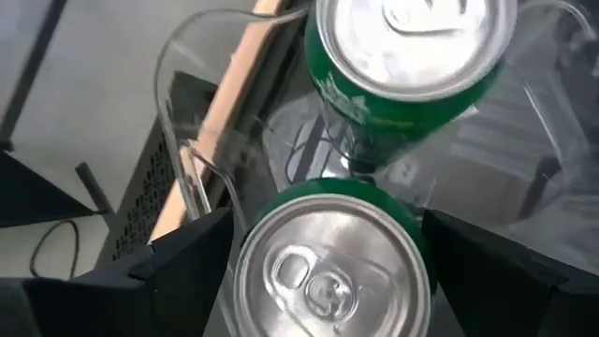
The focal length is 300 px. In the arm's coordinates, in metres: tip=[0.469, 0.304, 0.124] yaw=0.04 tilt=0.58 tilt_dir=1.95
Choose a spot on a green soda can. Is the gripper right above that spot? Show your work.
Green soda can: at (327, 281)
Spot straight below the gripper: (330, 224)
Gap right in the image ~ 0.003 m
Gap up in the image ~ -0.015 m
Image right, in the arm's axes = (cos(yaw), sin(yaw)) = (cos(0.04), sin(0.04)) = (0.999, 0.040)
Image up, in the arm's axes = (-sin(yaw), cos(yaw)) = (-0.040, 0.999)
Move = gap right * image right + gap up * image up = 0.003 * (0.999, 0.040) + (-0.015) * (-0.040, 0.999) = (0.004, -0.015) m
New position = tip + move = (0.469, 0.304) + (0.004, -0.015) = (0.473, 0.289) m
Distance to move = sqrt(0.004**2 + (-0.015)**2) = 0.016 m
Lined up (within 0.02 m)? 0.016 < 0.02, so yes
